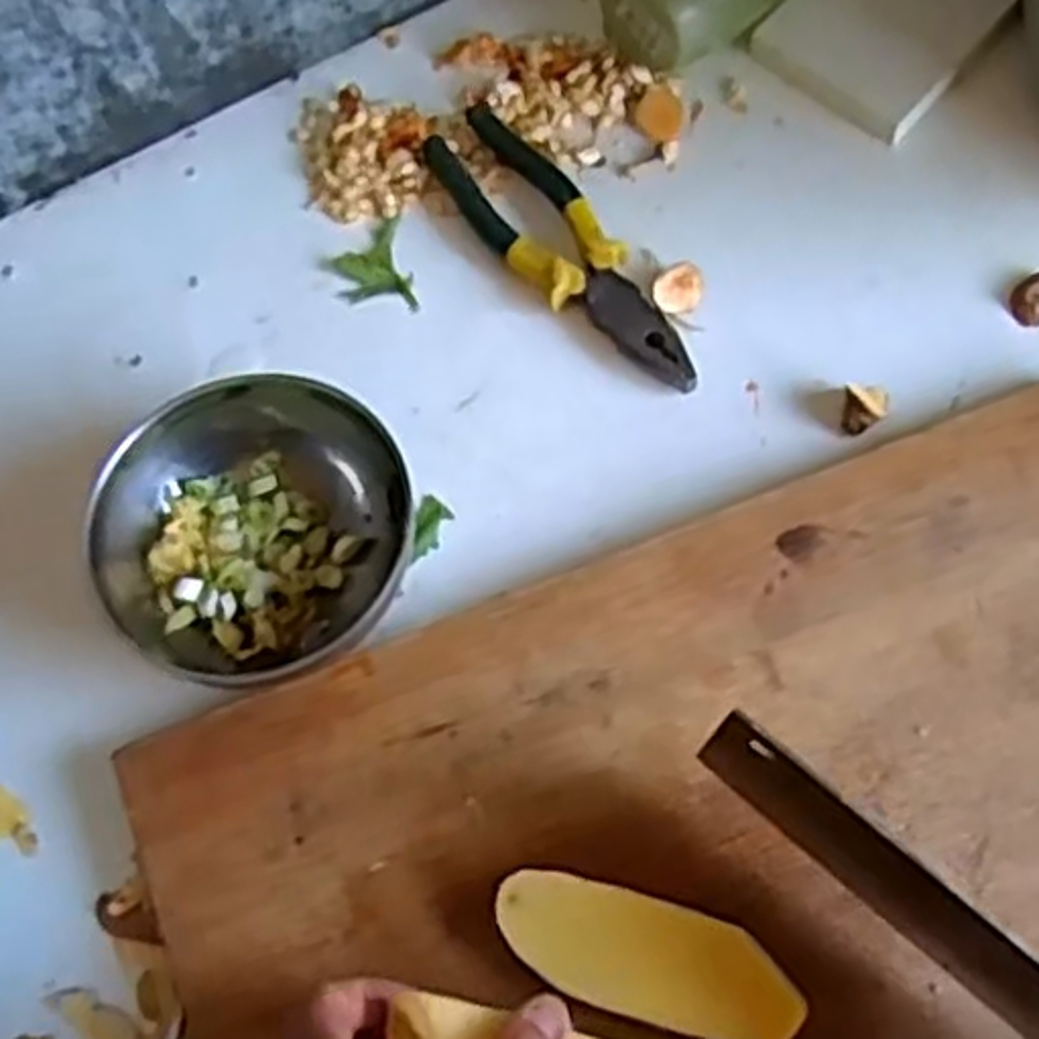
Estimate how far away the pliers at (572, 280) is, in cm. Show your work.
Edge pixels: (466, 116), (696, 378)
Physical size across the view ~ 18.1 cm
Size in pixels = sqrt((696 - 466)**2 + (378 - 116)**2) = 349 px
Focal length ~ 1250 px
Distance from the camera = focal length * physical size / size in pixels = 1250 * 18.1 / 349 = 64.8 cm
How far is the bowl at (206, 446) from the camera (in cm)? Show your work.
Edge pixels: (86, 529), (412, 529)
Physical size across the view ~ 15.0 cm
Size in pixels = 412 - 86 = 326 px
Distance from the camera = focal length * physical size / size in pixels = 1250 * 15.0 / 326 = 57.5 cm
